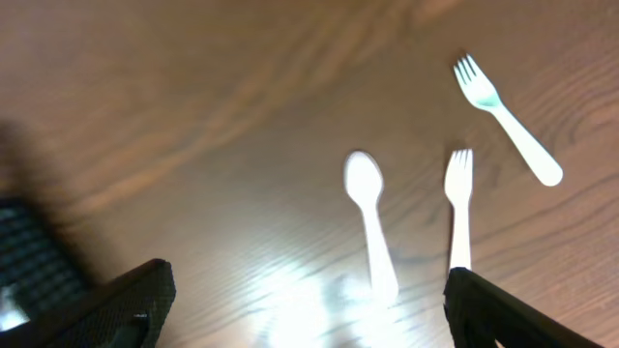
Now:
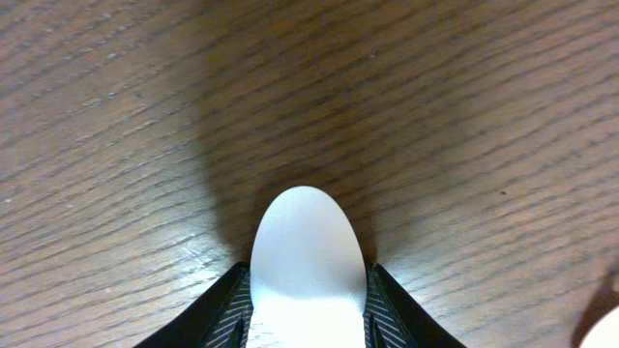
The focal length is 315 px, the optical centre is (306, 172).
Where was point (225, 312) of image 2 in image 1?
on the gripper
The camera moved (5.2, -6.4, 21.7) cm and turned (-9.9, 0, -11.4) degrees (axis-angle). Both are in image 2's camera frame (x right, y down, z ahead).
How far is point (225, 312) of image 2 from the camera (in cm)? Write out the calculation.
Same point in image 1: it moves with the camera, so can't triangulate
Depth by eye: about 7.8 cm
